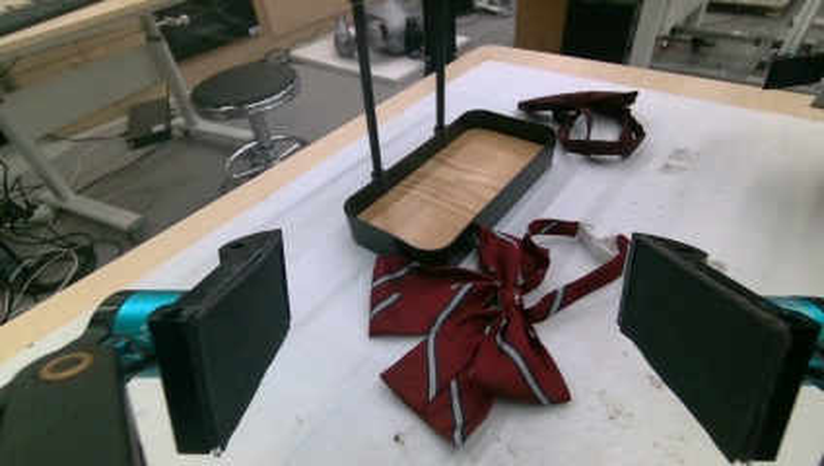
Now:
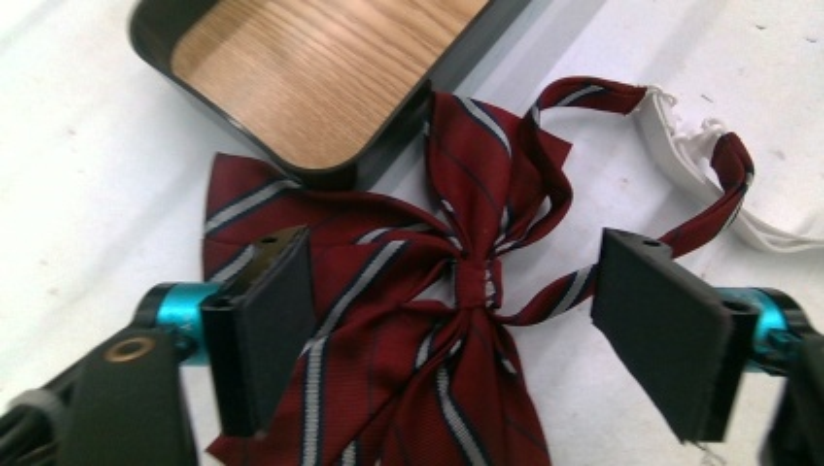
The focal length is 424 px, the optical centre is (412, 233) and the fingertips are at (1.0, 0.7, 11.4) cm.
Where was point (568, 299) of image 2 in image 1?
[556, 304]
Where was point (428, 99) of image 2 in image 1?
[477, 230]
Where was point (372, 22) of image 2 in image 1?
[445, 207]
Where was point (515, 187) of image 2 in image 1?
[524, 263]
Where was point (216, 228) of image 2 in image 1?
[377, 286]
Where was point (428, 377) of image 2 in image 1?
[492, 337]
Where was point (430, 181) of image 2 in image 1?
[481, 261]
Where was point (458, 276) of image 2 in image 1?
[501, 294]
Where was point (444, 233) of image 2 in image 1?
[491, 280]
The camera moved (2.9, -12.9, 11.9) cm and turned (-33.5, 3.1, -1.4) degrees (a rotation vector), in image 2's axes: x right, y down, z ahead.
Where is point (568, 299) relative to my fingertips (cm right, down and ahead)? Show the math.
Match in image 1: (556, 304)
Lens distortion: small
Corrected for the turn = (556, 304) rotated by (33.5, -3.1, 1.4) degrees = (542, 49)
Disparity in y = 49 - 299 = -250 px
Pixels from centre = 49 - 233 = -184 px
Depth = (focal length × move down - pixels from centre × move ahead) / disparity = (424 × (-12.9) - (-184) × 11.9) / (-250) = (-5469.6 - (-2189.6)) / (-250) = -3280 / (-250) = 13.1 cm
Right of the camera = (x - centre x) × depth / focal length = (568 - 412) × 13.1 / 424 = 4.8 cm
Down from the camera = (y - centre y) × depth / focal length = (299 - 233) × 13.1 / 424 = 2.0 cm
Offset = (right, down, depth) - fingertips = (4.8, 2.0, 13.1) - (1.0, 0.7, 11.4) = (3.8, 1.3, 1.7) cm
Between the fingers? no
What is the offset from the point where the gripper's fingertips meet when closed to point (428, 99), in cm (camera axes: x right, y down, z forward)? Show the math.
Match in image 1: (477, 230)
Lens distortion: small
Corrected for the turn = (477, 230) rotated by (33.5, -3.1, 1.4) degrees = (467, -49)
Disparity in y = -49 - 99 = -148 px
Pixels from centre = -49 - 233 = -282 px
Depth = (focal length × move down - pixels from centre × move ahead) / disparity = (424 × (-12.9) - (-282) × 11.9) / (-148) = (-5469.6 - (-3355.8)) / (-148) = -2113.8 / (-148) = 14.3 cm
Right of the camera = (x - centre x) × depth / focal length = (428 - 412) × 14.3 / 424 = 0.5 cm
Down from the camera = (y - centre y) × depth / focal length = (99 - 233) × 14.3 / 424 = -4.5 cm
Offset = (right, down, depth) - fingertips = (0.5, -4.5, 14.3) - (1.0, 0.7, 11.4) = (-0.5, -5.2, 2.9) cm
Between the fingers? no
